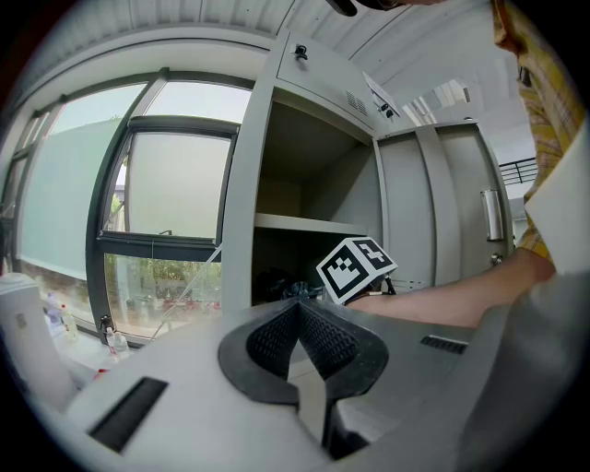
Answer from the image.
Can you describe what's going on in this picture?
A wide, round view shows a gripper facing an open grey metal cabinet with a shelf inside. A person's arm reaches in from the right, near a white cube with black square markings. On the left, dark-framed windows let in daylight, with some bottles standing below them.
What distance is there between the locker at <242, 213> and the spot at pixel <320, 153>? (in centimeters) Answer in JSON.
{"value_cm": 35.2}
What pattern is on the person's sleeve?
The sleeve has a yellowish plaid pattern.
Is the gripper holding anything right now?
No, it looks empty.
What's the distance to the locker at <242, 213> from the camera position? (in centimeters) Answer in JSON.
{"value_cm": 14.0}
